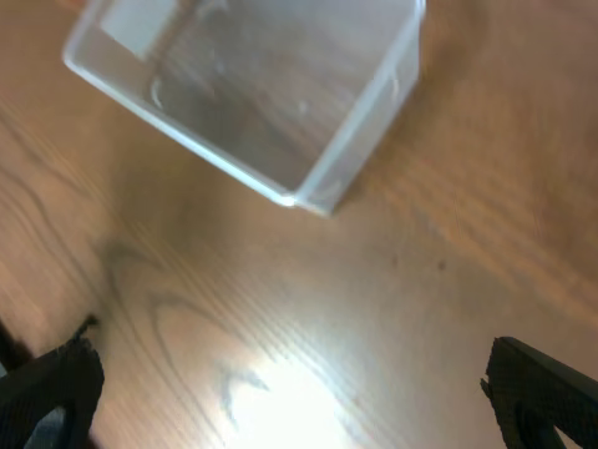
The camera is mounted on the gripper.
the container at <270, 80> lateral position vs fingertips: left by 23 millimeters
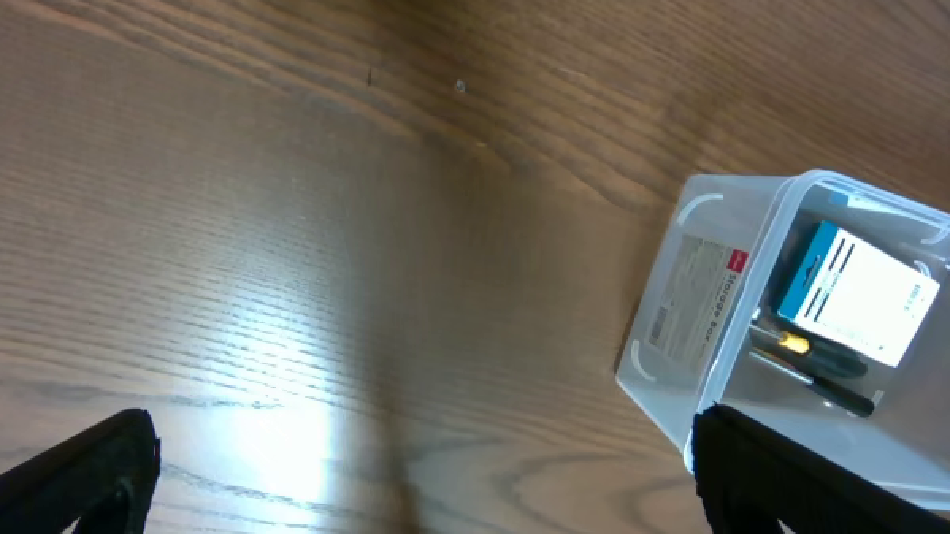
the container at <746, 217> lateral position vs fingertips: right by 172 millimeters
